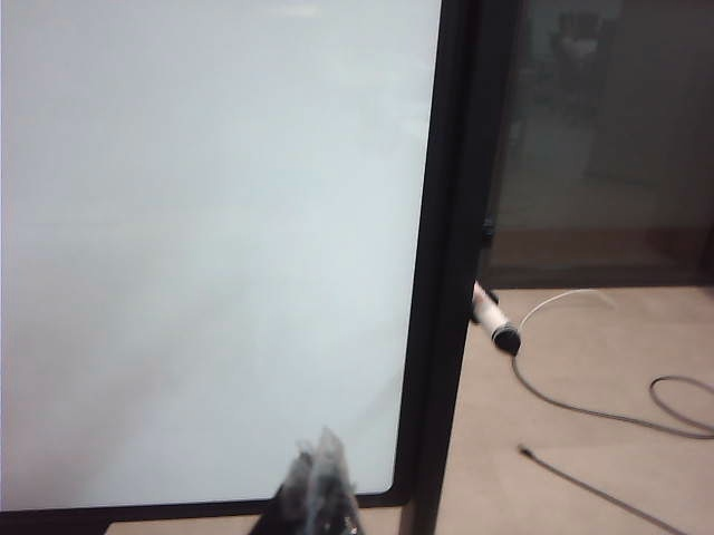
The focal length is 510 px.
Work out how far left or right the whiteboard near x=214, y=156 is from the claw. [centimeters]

7.7 cm left, approximately.

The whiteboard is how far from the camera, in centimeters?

Estimated at 28.0 cm.

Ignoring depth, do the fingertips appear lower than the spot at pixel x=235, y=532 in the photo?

No.

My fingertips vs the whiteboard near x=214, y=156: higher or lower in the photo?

In the photo, the fingertips appear lower than the whiteboard near x=214, y=156.

